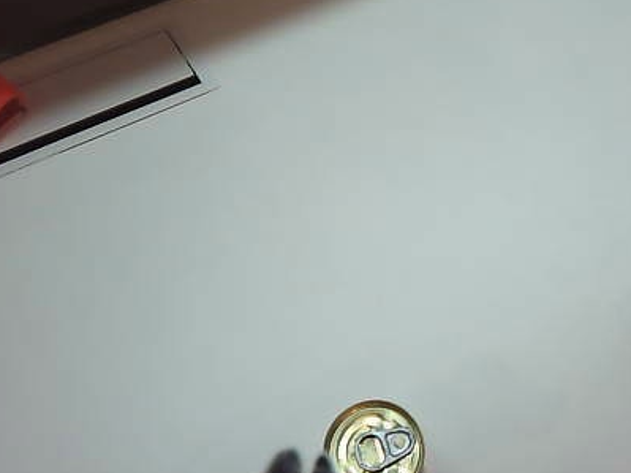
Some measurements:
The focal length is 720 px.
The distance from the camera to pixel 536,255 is 495 mm.
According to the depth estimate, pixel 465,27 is 655 mm from the camera.
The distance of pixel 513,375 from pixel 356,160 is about 215 mm.
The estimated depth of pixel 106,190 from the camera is 589 mm.
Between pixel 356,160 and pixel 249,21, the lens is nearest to pixel 356,160.
